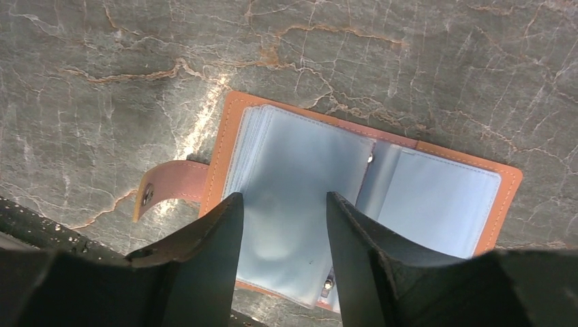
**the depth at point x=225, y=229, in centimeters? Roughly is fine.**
About 11 cm.

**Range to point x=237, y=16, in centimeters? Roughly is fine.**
About 15 cm.

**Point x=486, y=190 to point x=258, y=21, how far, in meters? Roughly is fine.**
About 0.14 m.

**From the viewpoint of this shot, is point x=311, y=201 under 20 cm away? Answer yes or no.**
Yes.

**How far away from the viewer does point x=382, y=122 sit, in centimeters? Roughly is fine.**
About 15 cm.

